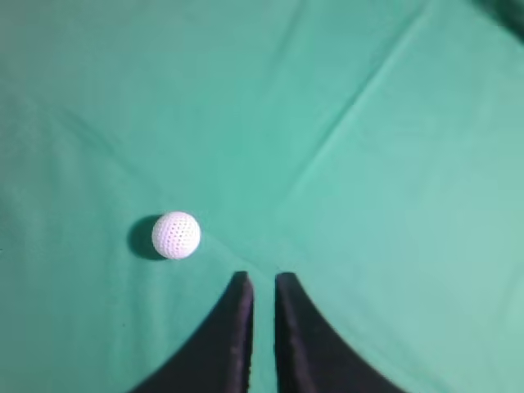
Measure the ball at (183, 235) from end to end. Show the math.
Real size ≈ 4.1 cm
Endpoints: (151, 235), (201, 235)
Size in pixels = 201 − 151 = 50 px
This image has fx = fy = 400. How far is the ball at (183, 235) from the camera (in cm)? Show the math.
Distance from the camera = focal length × real size ÷ size in pixels = 400 × 4.1 ÷ 50 = 32.8 cm
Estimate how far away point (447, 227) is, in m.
0.382
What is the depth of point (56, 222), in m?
0.347
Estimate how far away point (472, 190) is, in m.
0.391
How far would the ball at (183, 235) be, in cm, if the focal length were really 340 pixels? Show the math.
Distance from the camera = focal length × real size ÷ size in pixels = 340 × 4.1 ÷ 50 = 27.9 cm
